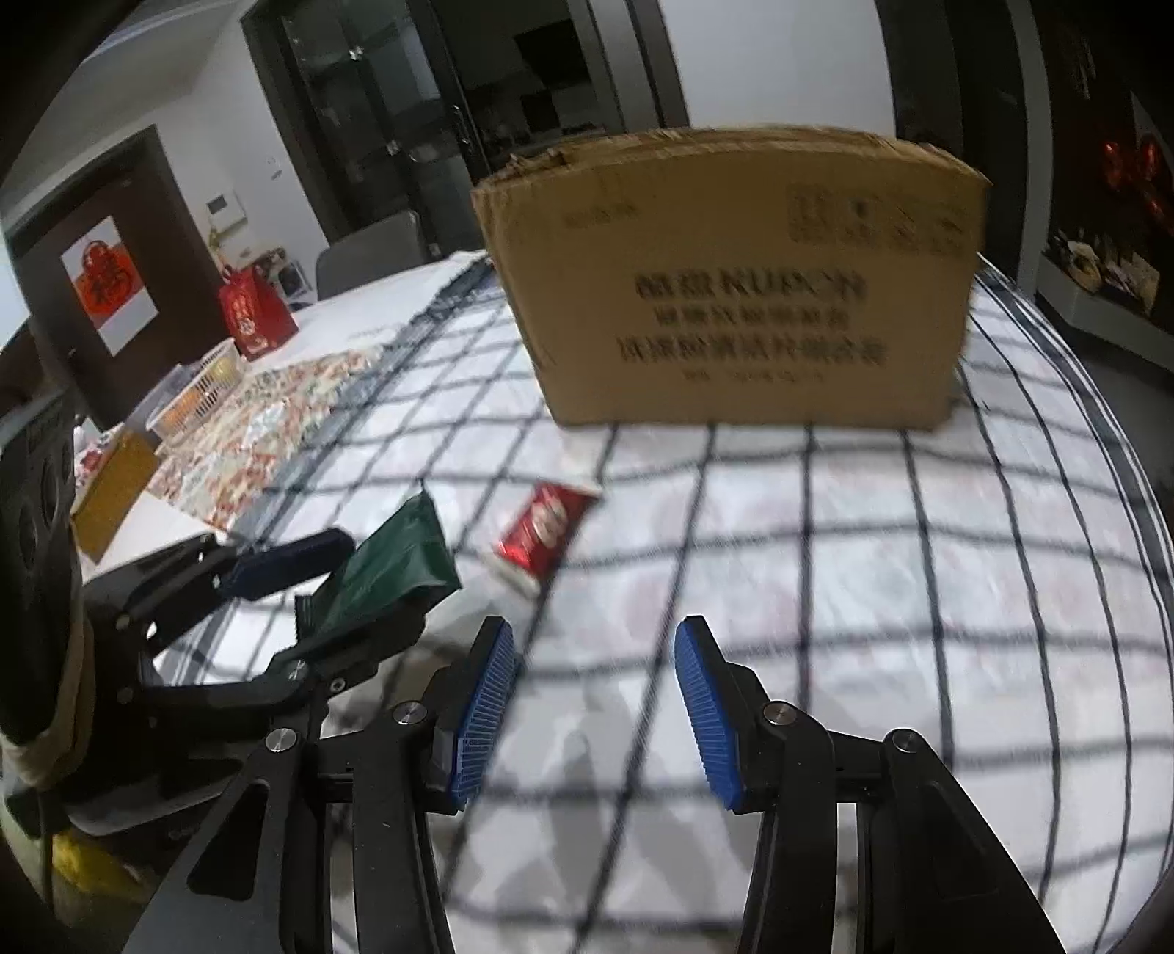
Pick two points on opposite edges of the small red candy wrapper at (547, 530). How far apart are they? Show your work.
True size ≈ 2.6 cm
Edges: (521, 513), (566, 543)
Apparent size = sqrt((566 - 521)^2 + (543 - 513)^2) = 54 px
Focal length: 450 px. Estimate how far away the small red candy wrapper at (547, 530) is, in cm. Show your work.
Distance from the camera = focal length * true size / apparent size = 450 * 2.6 / 54 = 21.7 cm
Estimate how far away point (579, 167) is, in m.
0.150
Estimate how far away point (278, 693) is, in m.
0.090
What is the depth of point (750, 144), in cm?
12.6
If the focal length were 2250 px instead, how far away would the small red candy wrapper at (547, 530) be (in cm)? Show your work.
Distance from the camera = focal length * true size / apparent size = 2250 * 2.6 / 54 = 108.3 cm
